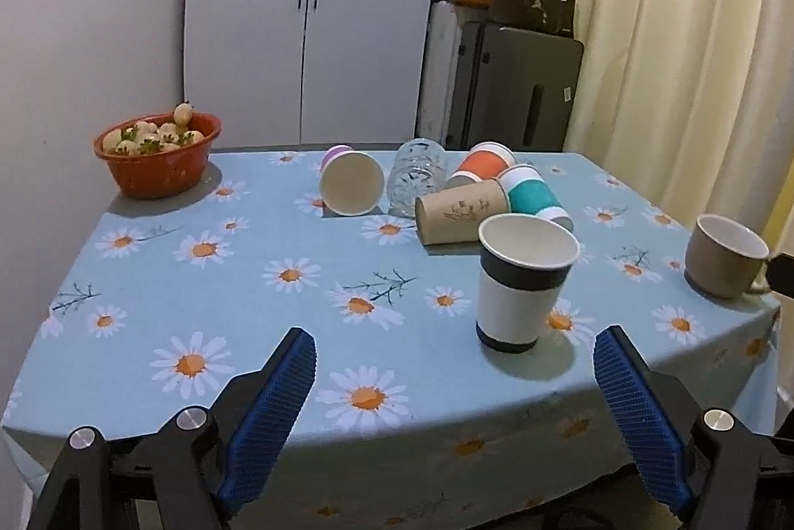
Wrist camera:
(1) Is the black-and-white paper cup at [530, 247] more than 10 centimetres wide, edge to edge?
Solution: No.
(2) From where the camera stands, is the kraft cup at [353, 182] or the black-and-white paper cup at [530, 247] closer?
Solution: black-and-white paper cup
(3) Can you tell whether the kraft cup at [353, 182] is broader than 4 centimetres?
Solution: Yes.
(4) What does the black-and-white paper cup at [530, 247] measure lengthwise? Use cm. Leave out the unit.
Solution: 10.7
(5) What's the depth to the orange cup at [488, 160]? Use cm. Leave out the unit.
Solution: 53.3
